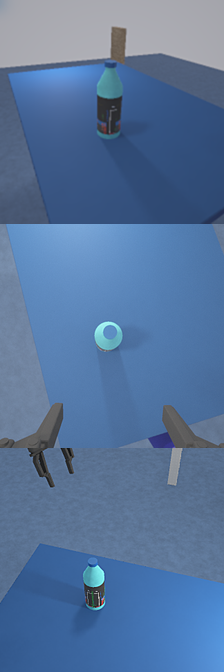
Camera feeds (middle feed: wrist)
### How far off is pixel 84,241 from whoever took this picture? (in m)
Approx. 0.643m

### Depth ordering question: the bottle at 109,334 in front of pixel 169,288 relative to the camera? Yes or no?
Yes

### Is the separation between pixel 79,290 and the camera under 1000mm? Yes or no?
Yes

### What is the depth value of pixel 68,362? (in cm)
Approx. 59.0cm

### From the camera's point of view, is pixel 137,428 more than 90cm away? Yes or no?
No

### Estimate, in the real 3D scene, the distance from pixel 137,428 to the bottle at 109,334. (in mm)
Approx. 355mm

